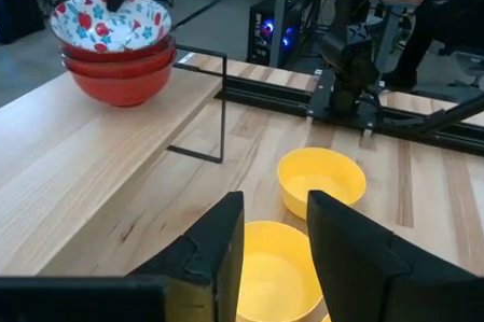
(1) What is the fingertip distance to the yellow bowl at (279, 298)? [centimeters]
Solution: around 29.8 cm
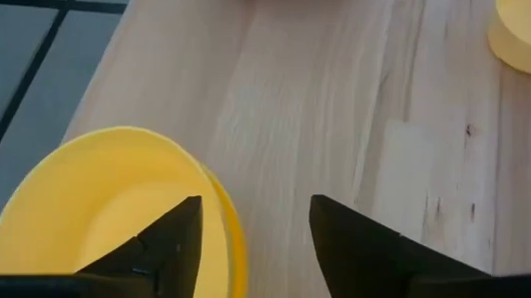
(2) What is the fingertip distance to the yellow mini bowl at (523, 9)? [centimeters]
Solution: around 39.7 cm
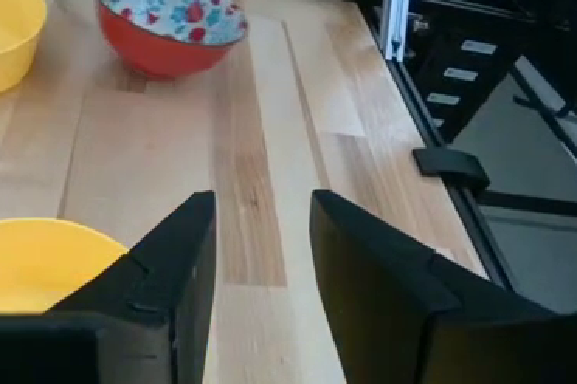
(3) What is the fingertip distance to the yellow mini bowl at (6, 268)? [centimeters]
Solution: around 17.1 cm
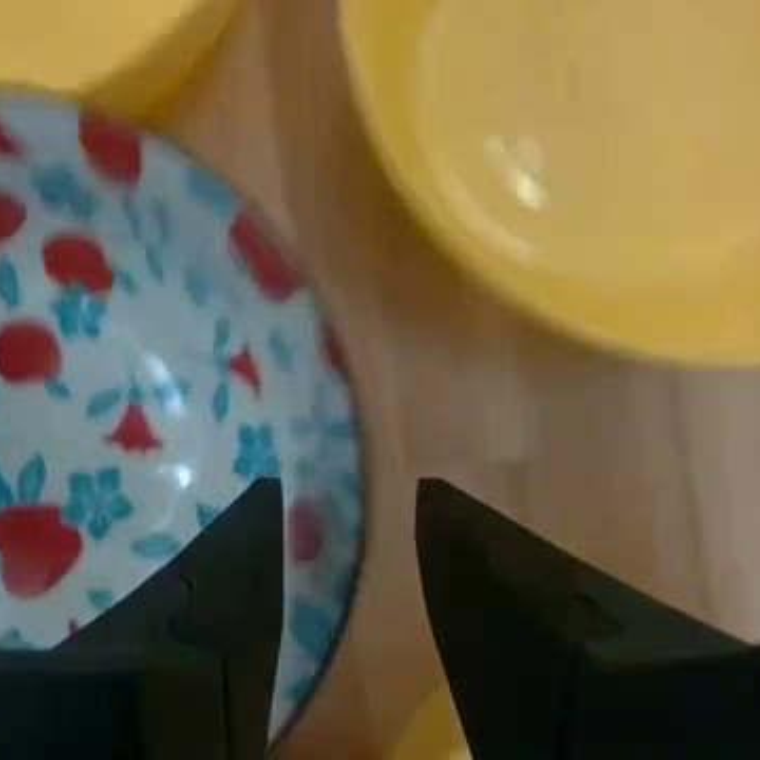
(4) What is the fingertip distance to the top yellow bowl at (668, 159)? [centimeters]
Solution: around 10.4 cm
